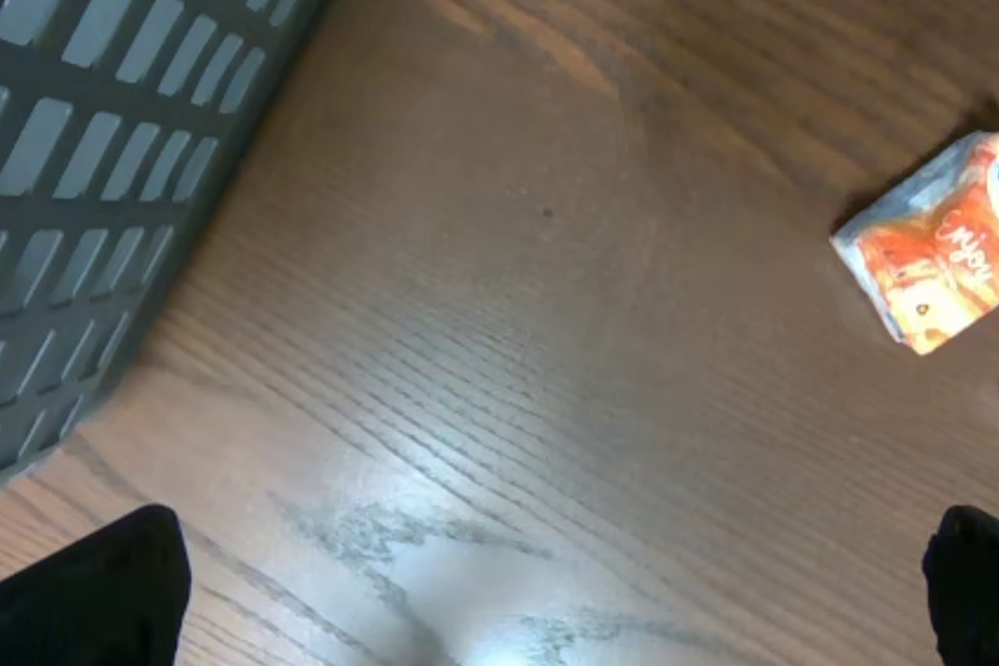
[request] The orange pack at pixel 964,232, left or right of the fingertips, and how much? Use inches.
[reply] 5.9 inches to the right
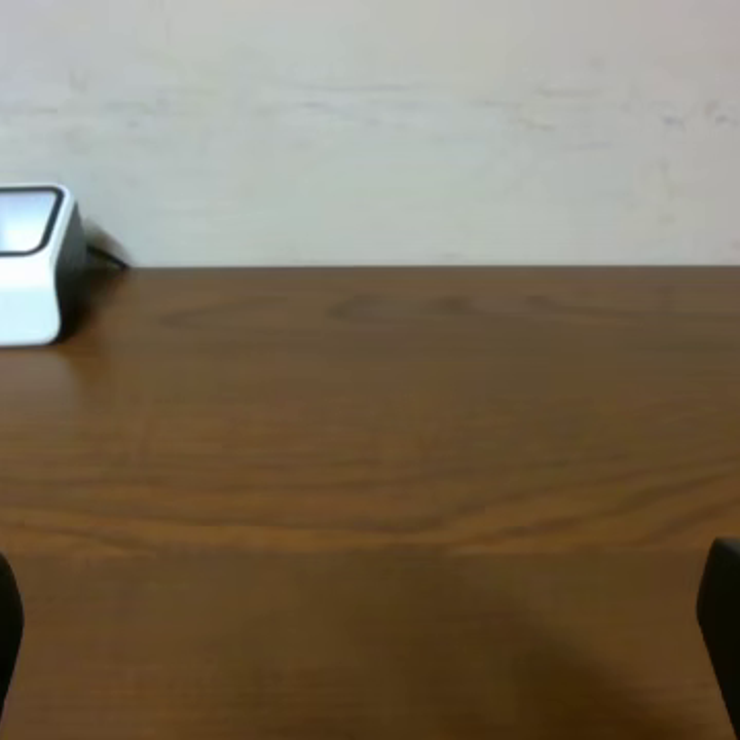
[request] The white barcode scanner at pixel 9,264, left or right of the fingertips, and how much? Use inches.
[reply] 9.3 inches to the left
